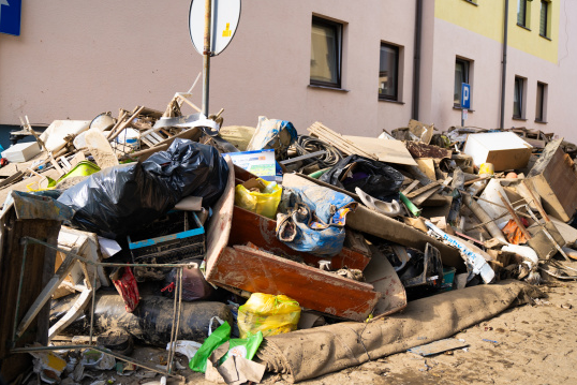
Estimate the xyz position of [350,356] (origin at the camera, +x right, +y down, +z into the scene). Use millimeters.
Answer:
(400, 1064, 3245)

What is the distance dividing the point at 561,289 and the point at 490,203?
1594 millimetres

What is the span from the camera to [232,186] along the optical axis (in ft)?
12.5

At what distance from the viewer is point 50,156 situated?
4823 mm

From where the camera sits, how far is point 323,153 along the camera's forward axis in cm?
585

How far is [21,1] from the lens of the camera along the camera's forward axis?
238 inches

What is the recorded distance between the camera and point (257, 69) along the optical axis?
8.80 m

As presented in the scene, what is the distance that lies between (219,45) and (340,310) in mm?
2742

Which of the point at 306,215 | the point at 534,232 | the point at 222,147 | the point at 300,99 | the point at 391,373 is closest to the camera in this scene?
the point at 391,373

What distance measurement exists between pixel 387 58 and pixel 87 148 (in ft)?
30.0

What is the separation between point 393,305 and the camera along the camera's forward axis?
388 cm

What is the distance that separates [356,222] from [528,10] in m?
16.0

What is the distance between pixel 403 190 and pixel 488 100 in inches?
425

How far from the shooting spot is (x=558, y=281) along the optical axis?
18.8ft

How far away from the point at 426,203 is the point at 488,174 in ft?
7.31

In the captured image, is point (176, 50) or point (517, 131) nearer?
point (176, 50)

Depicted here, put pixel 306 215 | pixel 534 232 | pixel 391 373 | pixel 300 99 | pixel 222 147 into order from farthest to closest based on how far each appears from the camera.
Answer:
pixel 300 99 > pixel 534 232 > pixel 222 147 > pixel 306 215 > pixel 391 373

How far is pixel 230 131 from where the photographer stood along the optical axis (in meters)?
5.98

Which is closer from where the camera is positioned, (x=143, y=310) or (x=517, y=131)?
(x=143, y=310)

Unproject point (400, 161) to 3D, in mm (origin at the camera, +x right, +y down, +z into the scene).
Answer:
(1348, -375, 5983)

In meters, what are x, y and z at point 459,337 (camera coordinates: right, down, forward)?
(1.33, 1.12, 3.88)

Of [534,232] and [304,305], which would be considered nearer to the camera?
[304,305]

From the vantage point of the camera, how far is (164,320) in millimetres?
3249
